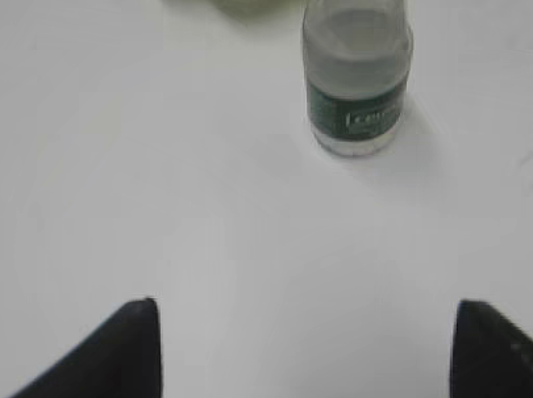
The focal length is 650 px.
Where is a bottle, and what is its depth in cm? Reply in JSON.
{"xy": [355, 36], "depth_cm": 31.2}
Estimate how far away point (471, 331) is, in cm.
10.5
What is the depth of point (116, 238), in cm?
40.6
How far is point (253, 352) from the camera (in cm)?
37.1
